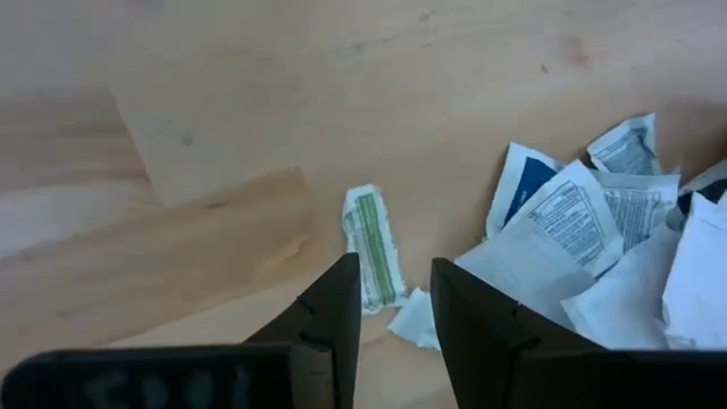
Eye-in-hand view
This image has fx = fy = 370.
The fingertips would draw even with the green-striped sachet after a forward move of 41 millimeters.
